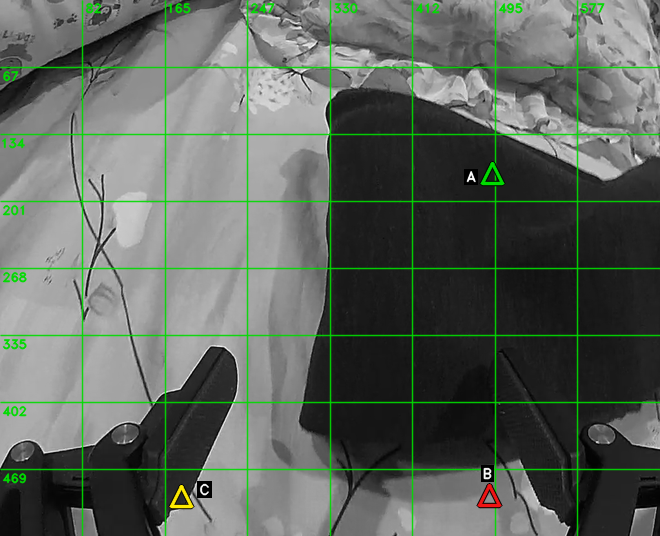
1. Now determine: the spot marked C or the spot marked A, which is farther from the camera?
spot marked A
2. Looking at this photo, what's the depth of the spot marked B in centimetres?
14.7
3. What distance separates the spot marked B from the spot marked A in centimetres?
14.6
